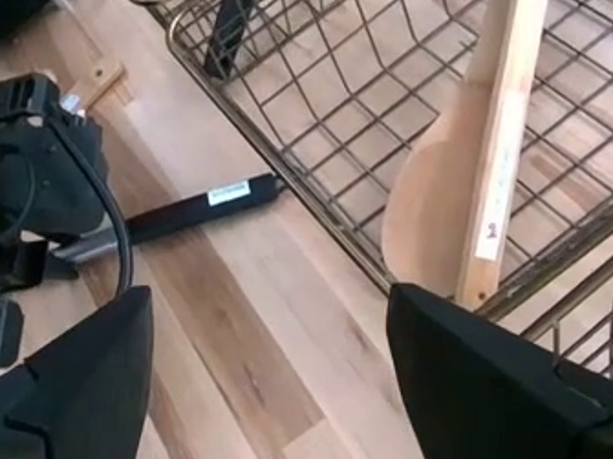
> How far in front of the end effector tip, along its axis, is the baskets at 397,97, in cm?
28.7 centimetres
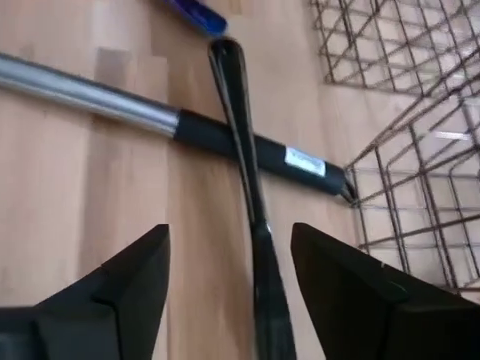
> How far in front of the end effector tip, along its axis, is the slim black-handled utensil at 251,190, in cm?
6.4 centimetres
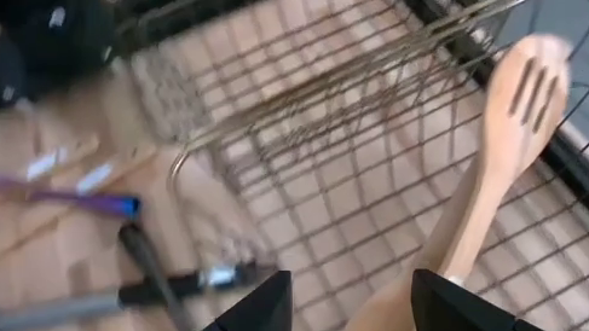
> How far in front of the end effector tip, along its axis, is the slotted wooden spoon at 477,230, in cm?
13.4 centimetres
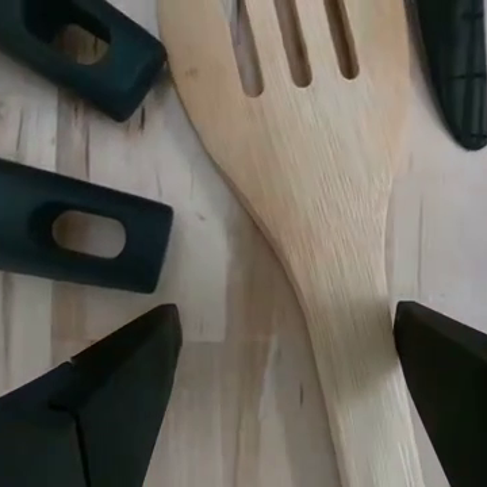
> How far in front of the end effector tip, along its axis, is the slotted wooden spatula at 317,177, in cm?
1.2 centimetres
